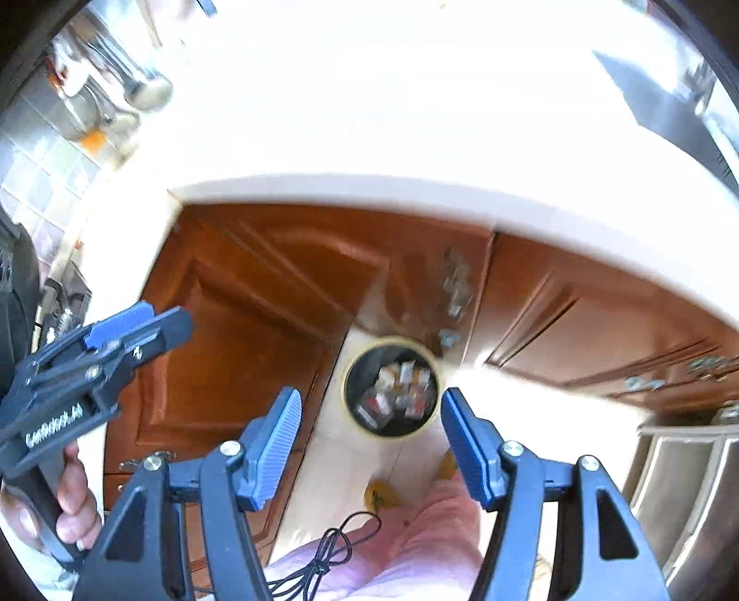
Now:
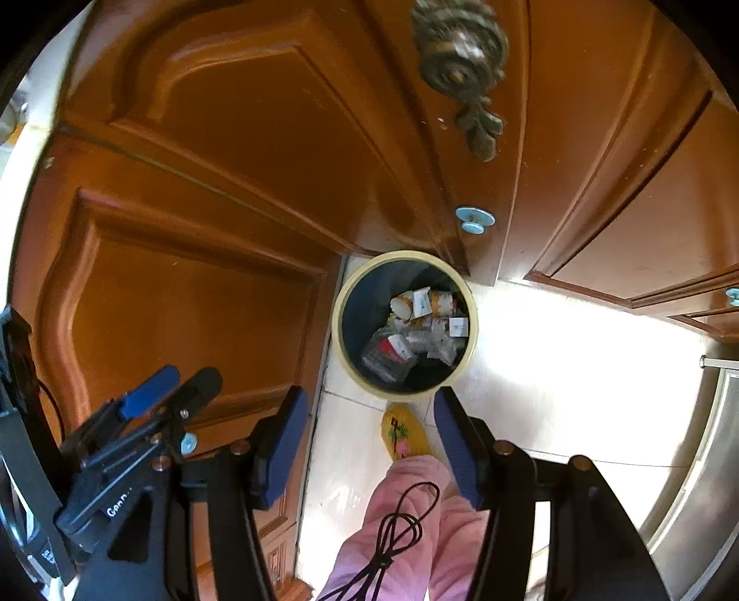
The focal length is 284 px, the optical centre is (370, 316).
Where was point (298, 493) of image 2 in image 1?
[279, 514]
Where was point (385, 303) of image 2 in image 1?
[375, 372]
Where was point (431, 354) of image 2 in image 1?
[407, 411]
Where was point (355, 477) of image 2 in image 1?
[332, 505]
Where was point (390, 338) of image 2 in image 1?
[377, 396]
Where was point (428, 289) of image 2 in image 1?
[413, 364]
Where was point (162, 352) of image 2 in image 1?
[222, 382]
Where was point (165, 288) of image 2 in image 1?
[234, 337]
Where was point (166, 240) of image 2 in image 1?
[242, 304]
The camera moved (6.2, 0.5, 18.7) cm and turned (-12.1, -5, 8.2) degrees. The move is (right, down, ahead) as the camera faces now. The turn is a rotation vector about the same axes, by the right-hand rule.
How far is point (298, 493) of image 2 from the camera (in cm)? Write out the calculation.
In image 1: (279, 514)
Lens distortion: too large to triangulate
Estimated depth ≈ 68.4 cm
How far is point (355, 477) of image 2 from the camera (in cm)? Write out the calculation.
In image 1: (332, 505)
Lens distortion: too large to triangulate
Estimated depth ≈ 67.6 cm
